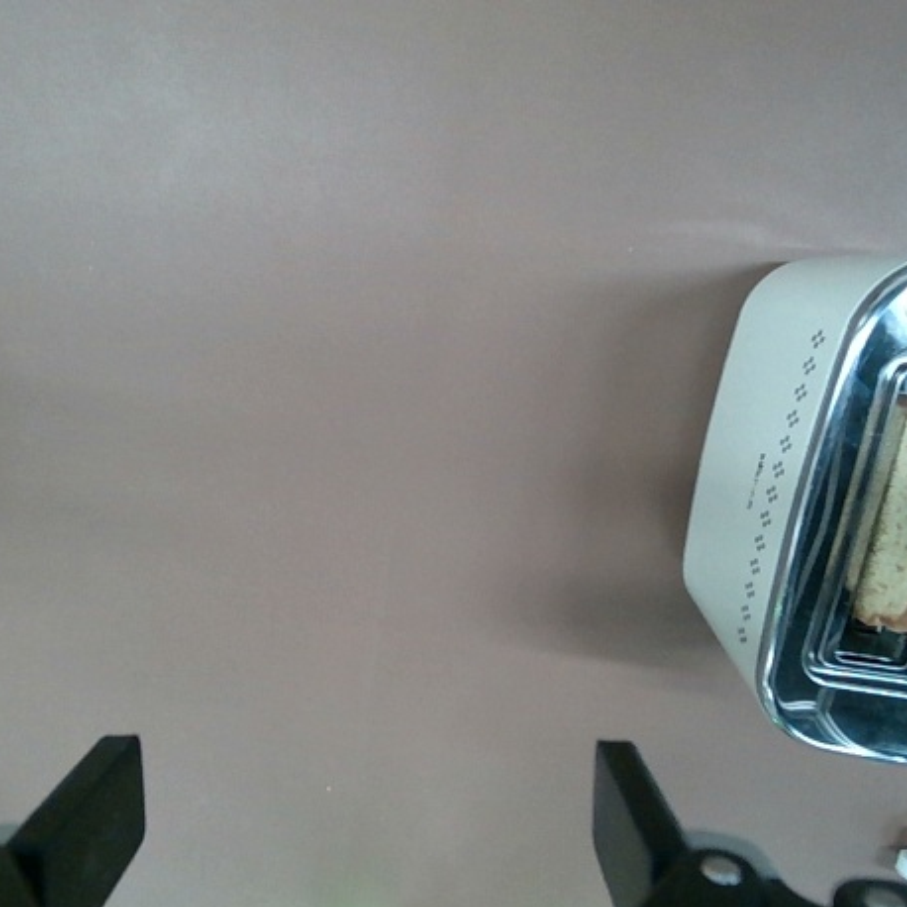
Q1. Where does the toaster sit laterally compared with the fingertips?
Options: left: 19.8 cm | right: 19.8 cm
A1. right: 19.8 cm

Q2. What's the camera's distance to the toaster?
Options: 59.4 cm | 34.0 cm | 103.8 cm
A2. 34.0 cm

